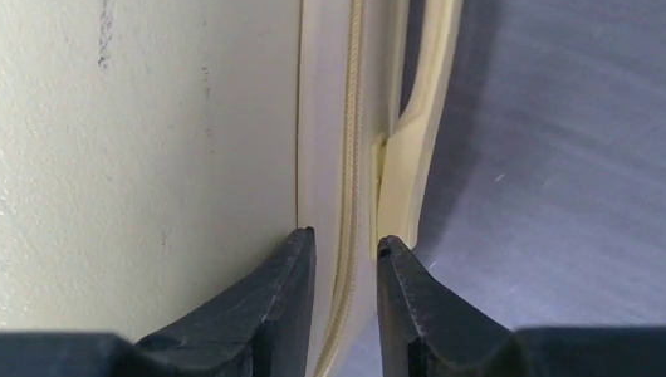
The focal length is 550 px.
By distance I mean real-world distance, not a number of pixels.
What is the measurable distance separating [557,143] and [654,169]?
1.71 inches

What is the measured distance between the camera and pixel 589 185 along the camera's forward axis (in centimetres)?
25.2

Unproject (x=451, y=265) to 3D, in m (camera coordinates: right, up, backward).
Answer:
(0.062, -0.040, -0.281)

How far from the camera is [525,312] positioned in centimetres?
27.0

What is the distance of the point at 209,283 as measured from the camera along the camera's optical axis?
0.143 meters

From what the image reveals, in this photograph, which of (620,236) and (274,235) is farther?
(620,236)

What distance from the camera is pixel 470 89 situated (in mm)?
267

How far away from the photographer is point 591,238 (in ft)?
0.835

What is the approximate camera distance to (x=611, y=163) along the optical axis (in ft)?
0.812

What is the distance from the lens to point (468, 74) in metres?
0.267

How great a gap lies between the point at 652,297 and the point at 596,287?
25 mm

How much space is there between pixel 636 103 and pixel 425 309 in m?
0.203

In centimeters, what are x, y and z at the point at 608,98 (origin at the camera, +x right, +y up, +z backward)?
(12.7, 4.1, -24.5)

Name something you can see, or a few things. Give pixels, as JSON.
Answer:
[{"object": "shell", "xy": [53, 99]}, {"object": "slim side handle", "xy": [435, 62]}]

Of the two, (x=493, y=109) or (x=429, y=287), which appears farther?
(x=493, y=109)

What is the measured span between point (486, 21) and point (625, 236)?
12.1cm

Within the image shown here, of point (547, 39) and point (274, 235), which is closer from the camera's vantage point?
point (274, 235)

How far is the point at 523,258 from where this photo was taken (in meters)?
0.267
